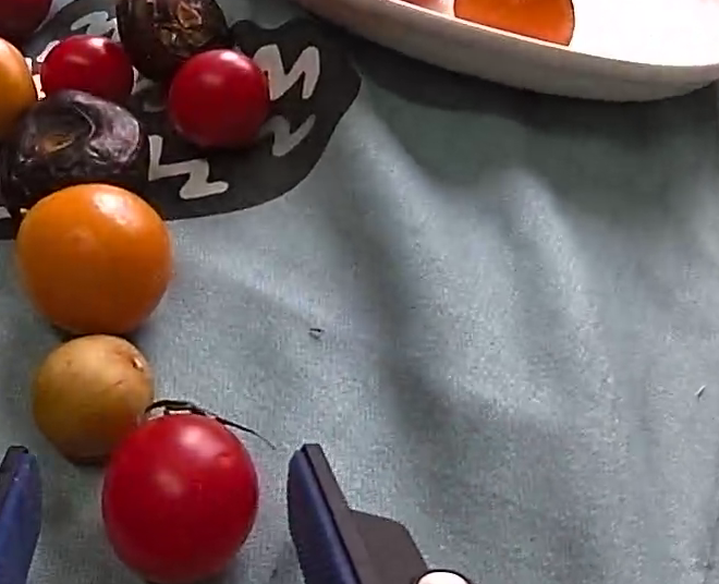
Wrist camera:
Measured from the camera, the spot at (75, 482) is 0.128 metres away.
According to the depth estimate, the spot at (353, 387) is 0.152 metres from the camera.
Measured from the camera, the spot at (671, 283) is 0.181 metres away.
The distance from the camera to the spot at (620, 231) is 0.191 metres.
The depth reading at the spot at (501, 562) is 0.122 metres.
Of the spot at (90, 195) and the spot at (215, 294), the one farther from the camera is the spot at (215, 294).
